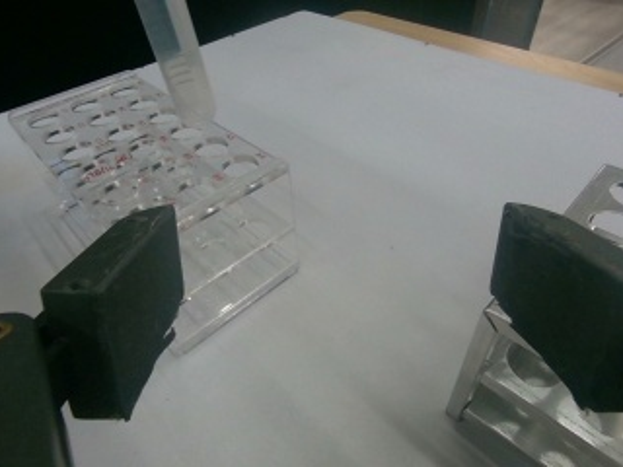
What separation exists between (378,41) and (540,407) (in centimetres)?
44.3

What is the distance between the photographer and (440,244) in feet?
0.813

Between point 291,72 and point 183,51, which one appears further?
point 291,72

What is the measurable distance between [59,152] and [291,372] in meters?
0.160

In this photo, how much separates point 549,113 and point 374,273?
0.764 feet

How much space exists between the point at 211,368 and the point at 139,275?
5.22 inches

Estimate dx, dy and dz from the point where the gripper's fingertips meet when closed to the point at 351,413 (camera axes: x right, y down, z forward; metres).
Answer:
(0.009, 0.068, 0.066)

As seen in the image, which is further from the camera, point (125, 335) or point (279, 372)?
point (279, 372)

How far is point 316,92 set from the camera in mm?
394

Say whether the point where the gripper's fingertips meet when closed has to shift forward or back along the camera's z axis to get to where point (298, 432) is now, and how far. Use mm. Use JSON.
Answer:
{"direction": "forward", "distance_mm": 61}

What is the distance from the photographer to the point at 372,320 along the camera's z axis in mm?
212

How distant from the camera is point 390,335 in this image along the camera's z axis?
205 mm

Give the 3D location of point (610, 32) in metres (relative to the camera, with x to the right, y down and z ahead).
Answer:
(1.645, -1.109, 2.330)

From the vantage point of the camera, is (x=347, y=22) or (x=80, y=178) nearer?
(x=80, y=178)

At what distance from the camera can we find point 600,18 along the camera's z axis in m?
2.485

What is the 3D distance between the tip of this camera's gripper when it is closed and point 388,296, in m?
0.117

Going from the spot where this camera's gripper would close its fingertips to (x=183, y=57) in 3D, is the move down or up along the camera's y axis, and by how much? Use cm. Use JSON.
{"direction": "up", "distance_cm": 7.1}

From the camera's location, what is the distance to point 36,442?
46 millimetres

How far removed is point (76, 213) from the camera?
28.1 centimetres

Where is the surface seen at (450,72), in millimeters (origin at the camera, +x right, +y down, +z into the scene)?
(136, -157, 415)

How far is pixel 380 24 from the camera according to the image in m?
0.573

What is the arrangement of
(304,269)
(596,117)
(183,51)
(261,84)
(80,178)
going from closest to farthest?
(183,51) < (80,178) < (304,269) < (596,117) < (261,84)

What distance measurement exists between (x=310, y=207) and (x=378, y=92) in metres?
0.171

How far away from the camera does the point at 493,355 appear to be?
0.141 meters

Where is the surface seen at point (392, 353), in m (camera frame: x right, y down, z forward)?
(0.038, 0.056, 0.198)

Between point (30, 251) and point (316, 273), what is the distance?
0.178m

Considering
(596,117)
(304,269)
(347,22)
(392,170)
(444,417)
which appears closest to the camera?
(444,417)
